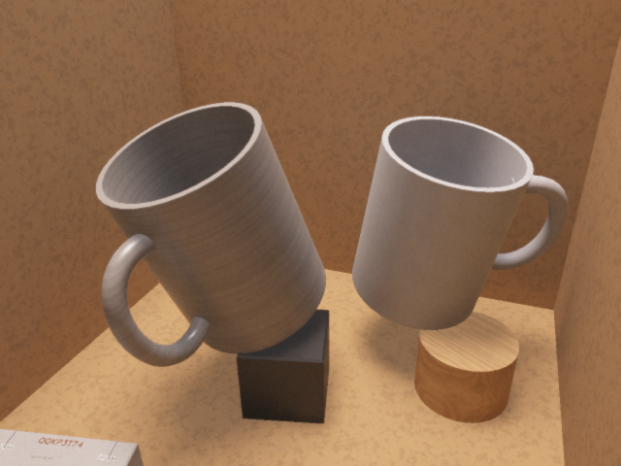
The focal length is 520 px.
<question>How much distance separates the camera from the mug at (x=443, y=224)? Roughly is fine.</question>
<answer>Approximately 25 cm.</answer>
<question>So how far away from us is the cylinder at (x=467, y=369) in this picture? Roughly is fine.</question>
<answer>Approximately 27 cm.</answer>
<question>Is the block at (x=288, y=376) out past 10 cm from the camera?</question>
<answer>Yes.</answer>
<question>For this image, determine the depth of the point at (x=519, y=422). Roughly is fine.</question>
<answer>Approximately 28 cm.</answer>
